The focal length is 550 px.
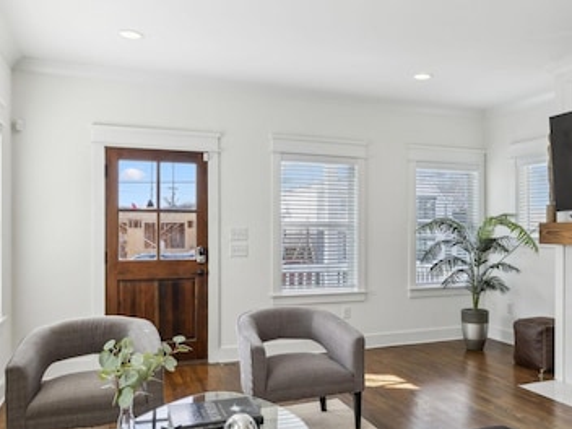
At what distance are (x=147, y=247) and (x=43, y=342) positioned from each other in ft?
6.52

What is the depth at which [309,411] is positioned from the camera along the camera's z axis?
3.71 m

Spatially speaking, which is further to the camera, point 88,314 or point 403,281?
point 403,281

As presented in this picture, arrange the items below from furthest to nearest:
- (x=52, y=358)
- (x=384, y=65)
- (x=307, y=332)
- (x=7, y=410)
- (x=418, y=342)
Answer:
(x=418, y=342) → (x=384, y=65) → (x=307, y=332) → (x=52, y=358) → (x=7, y=410)

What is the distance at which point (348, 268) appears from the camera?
18.9ft

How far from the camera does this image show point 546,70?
4.52 metres

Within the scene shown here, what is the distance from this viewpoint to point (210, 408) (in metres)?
2.52

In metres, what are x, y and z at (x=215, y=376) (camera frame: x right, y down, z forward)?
(-0.59, 1.37, 4.69)

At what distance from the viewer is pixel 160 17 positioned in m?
3.73

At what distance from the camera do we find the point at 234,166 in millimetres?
5308

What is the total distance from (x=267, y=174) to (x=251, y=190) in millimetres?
229

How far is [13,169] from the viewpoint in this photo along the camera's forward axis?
4.73 meters

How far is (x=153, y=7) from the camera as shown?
3572 millimetres

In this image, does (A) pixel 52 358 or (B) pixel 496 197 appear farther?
(B) pixel 496 197

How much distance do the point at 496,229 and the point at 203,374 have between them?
349 centimetres

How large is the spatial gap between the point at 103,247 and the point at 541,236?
369 centimetres

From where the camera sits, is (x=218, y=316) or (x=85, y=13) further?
(x=218, y=316)

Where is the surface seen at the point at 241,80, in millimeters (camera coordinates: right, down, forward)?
(-398, -1238, 5182)

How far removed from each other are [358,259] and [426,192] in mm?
1121

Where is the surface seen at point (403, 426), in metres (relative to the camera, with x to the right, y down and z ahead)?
(0.76, 1.36, 3.42)

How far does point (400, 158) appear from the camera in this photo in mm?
5883

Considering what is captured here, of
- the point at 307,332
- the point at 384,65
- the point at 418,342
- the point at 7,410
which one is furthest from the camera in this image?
the point at 418,342

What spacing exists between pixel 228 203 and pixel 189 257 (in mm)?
616
